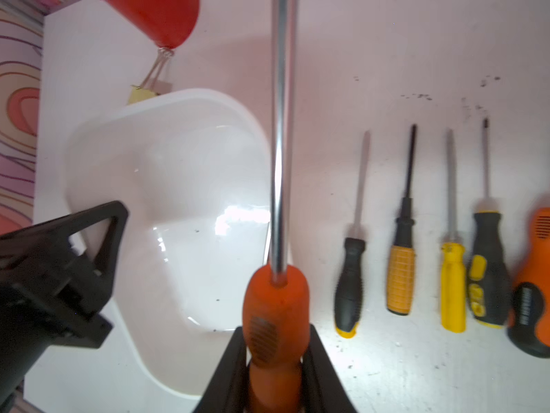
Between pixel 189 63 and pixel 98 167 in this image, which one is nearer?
pixel 98 167

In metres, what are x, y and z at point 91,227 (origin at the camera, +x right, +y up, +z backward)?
(-0.152, -0.016, -0.194)

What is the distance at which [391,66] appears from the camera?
0.23 m

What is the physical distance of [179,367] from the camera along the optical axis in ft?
0.80

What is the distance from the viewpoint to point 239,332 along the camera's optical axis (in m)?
0.09

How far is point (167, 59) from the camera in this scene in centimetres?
34.3

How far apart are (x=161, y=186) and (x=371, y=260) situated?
0.23m

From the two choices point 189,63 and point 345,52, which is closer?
point 345,52

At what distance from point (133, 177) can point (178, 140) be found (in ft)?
0.19

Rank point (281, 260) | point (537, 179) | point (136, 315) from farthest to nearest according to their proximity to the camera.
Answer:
point (136, 315) > point (537, 179) > point (281, 260)

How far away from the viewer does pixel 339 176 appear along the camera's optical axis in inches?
9.62

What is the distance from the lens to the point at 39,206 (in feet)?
1.49

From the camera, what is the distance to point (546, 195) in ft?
0.60

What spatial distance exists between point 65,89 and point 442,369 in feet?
2.22

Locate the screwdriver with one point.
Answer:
[276,310]

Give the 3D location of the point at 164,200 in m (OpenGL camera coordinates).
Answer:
(-0.118, 0.006, -0.249)

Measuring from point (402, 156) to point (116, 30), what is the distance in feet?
1.57

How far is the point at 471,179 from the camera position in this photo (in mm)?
202
